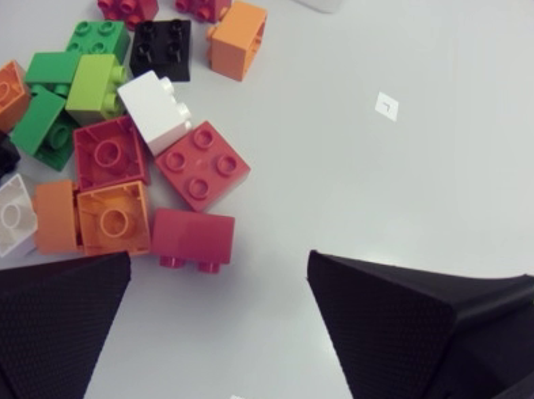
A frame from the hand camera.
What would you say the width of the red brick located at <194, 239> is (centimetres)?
2.1 cm
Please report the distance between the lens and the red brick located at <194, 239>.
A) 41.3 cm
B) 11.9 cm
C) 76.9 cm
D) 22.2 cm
B
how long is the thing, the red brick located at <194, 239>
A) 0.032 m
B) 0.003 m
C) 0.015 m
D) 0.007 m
A
